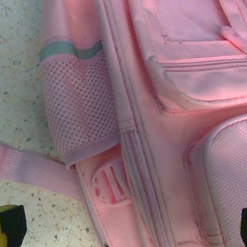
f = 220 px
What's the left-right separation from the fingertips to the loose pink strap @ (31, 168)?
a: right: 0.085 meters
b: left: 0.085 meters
b
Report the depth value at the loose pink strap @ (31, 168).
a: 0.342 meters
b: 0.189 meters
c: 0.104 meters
b
